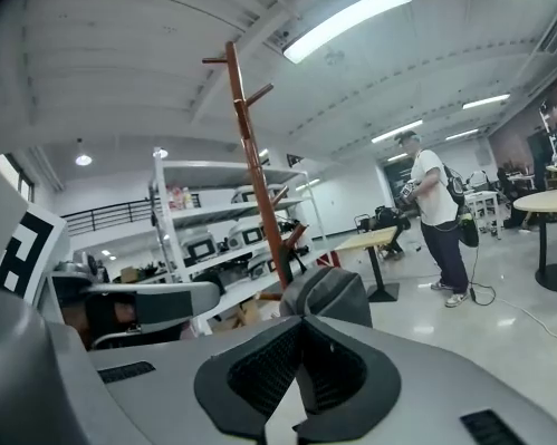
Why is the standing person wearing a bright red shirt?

The standing person's shirt is actually white, not red.

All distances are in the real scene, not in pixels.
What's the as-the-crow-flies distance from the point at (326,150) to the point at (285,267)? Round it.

About 4.7 metres.

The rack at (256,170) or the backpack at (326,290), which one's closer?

The backpack.

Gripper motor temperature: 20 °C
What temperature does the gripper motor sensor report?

20 °C

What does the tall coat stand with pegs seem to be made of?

It seems to be made of reddish-brown wood.

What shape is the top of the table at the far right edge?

The tabletop looks round.

